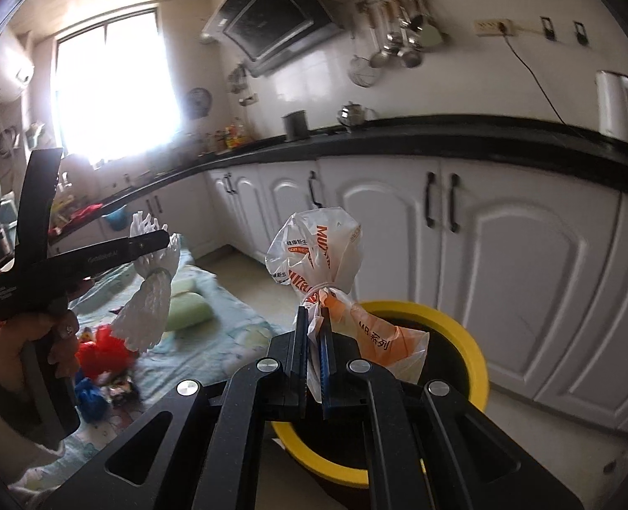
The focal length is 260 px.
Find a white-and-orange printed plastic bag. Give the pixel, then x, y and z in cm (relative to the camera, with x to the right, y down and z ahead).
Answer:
[318, 253], at (0.3, -0.1, 17.7)

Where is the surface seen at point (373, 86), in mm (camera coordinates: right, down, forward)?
(287, -811, 1016)

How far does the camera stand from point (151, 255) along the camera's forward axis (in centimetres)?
21.7

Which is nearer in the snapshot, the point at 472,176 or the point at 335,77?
the point at 472,176

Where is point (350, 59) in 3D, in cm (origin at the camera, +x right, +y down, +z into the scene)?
(18.6, -98.8, 101.0)

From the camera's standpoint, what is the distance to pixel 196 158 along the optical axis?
1.97m

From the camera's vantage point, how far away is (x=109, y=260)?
0.13m

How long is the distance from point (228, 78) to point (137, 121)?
92.5cm

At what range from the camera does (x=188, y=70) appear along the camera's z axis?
1716mm

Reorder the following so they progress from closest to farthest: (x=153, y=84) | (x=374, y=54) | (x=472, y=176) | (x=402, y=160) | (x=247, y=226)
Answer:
(x=472, y=176) < (x=402, y=160) < (x=374, y=54) < (x=247, y=226) < (x=153, y=84)

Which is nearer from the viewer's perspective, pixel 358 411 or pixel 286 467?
pixel 358 411

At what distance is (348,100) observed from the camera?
116.8cm

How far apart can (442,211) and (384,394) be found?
530 mm

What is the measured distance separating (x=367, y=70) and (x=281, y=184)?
703 millimetres

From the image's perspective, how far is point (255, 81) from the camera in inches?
65.03

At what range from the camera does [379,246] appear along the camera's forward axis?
712 mm

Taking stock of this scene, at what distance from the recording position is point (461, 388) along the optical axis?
0.26m

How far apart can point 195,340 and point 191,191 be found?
1.58 meters

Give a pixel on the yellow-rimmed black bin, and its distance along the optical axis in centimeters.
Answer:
(460, 332), 29.6 centimeters
